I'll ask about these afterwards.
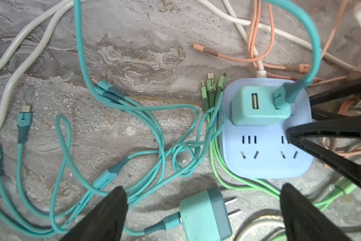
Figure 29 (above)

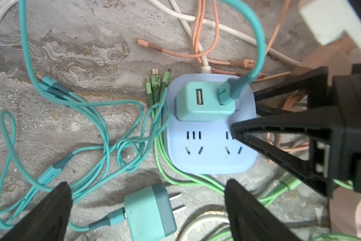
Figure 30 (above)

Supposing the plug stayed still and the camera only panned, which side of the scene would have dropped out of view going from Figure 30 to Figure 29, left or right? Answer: right
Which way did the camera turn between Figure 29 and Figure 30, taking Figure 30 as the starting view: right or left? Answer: left
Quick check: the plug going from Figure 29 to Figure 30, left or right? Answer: left
